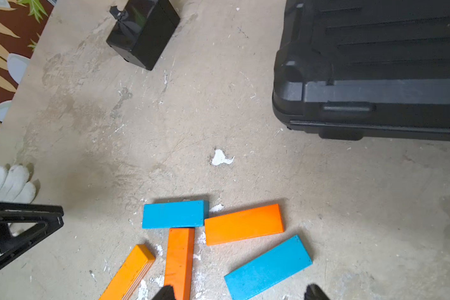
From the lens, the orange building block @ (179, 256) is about 25.4 centimeters away.
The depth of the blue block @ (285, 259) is 21.8 centimeters.
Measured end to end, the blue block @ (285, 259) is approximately 8.9 centimeters.
